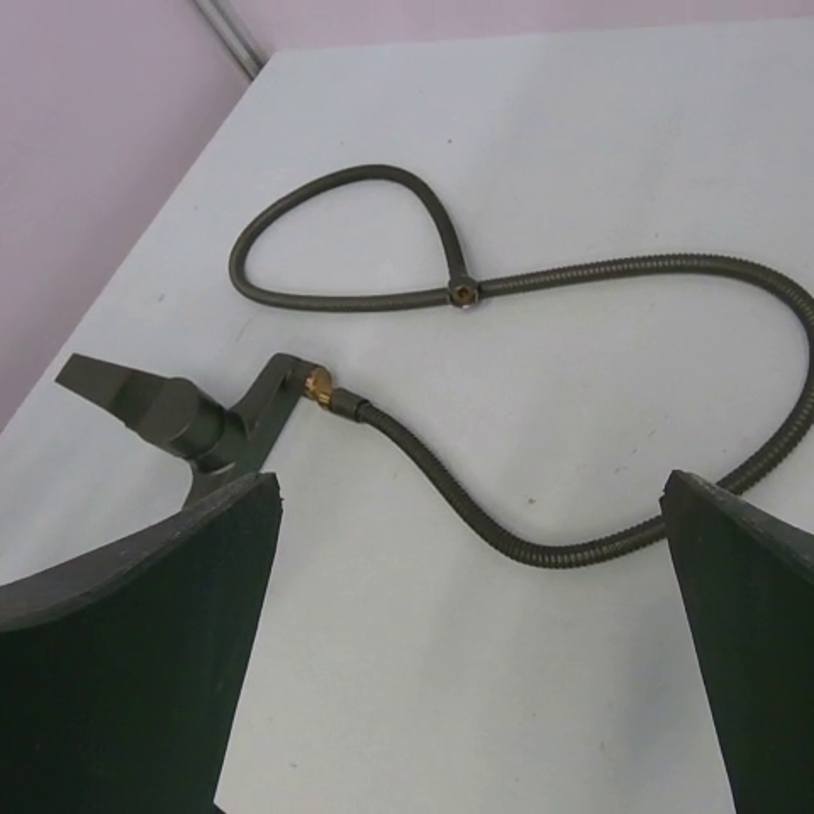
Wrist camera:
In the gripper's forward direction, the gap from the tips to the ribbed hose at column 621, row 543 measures 10 centimeters.
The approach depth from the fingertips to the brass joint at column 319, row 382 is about 26 centimeters.
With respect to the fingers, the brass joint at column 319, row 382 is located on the left.
